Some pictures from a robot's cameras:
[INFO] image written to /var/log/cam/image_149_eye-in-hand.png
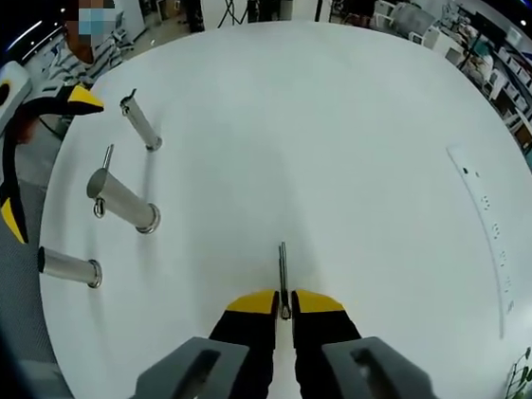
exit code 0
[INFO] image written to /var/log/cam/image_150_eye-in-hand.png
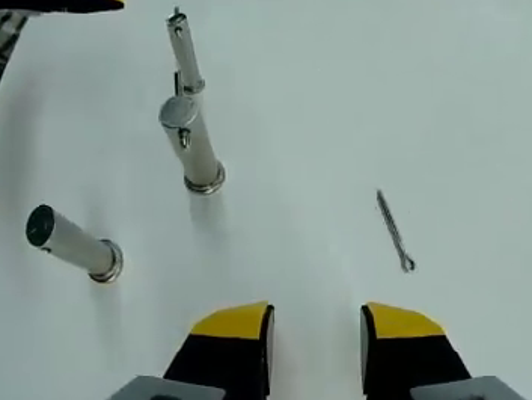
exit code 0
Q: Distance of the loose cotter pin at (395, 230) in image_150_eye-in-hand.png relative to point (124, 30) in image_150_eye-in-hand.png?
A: The distance is about 30.0 centimeters.
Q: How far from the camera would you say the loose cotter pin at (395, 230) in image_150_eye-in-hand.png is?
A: Approximately 17.7 centimeters.
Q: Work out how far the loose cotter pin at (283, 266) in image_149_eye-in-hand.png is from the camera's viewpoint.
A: Roughly 12.9 centimeters.
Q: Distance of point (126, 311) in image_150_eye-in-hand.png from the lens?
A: Roughly 16.3 centimeters.
